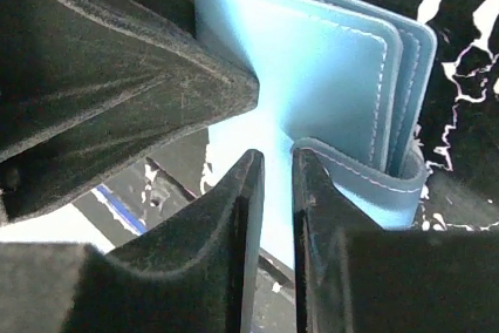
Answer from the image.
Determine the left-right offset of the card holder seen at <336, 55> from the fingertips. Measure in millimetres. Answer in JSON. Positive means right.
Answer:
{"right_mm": 17}
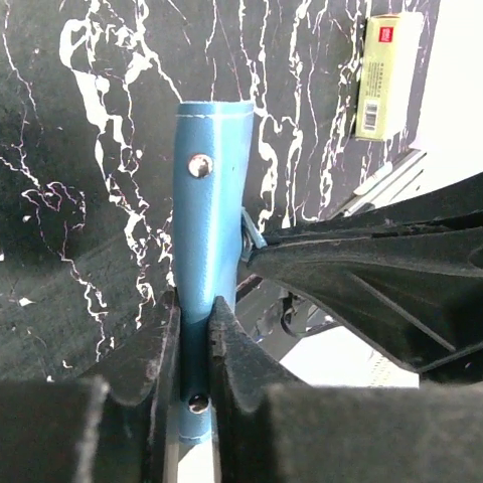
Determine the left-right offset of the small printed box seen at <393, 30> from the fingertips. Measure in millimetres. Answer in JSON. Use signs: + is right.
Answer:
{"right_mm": 176}
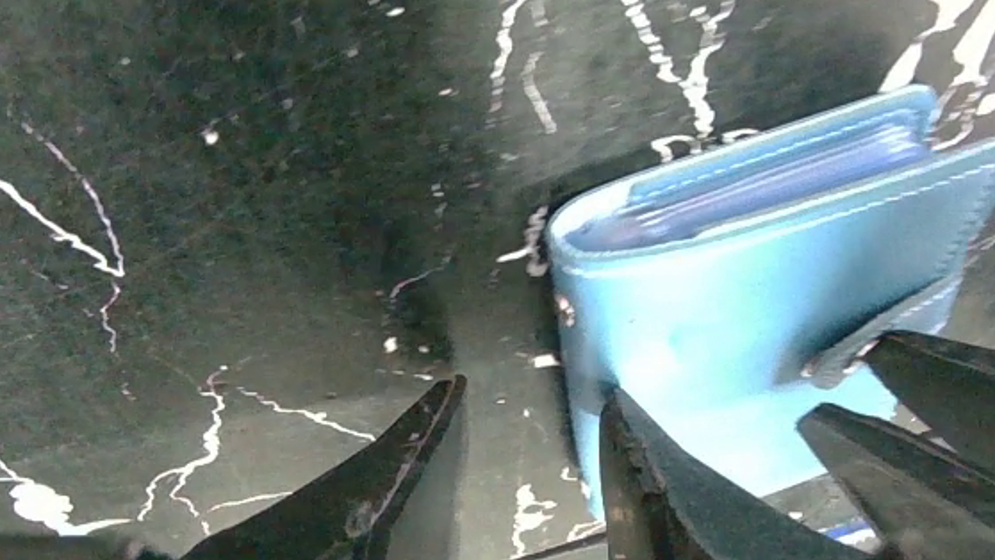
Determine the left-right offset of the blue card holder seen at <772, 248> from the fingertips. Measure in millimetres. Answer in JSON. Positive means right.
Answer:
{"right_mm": 41}
